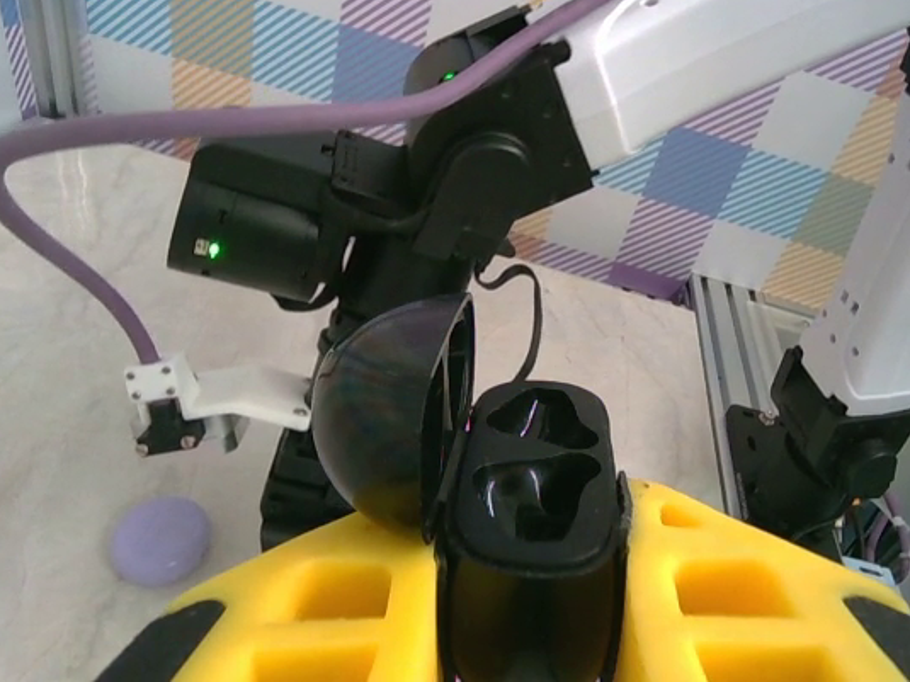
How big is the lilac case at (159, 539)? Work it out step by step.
Physical size ≈ 4.8 cm
Opposite edges: (159, 497), (159, 587)
Size in pixels = 587 - 497 = 90 px
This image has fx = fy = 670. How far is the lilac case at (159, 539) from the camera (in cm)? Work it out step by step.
Depth = focal length * physical size / size in pixels = 670 * 4.8 / 90 = 35.7 cm
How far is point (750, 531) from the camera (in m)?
0.073
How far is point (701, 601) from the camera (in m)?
0.067
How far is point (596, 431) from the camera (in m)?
0.091
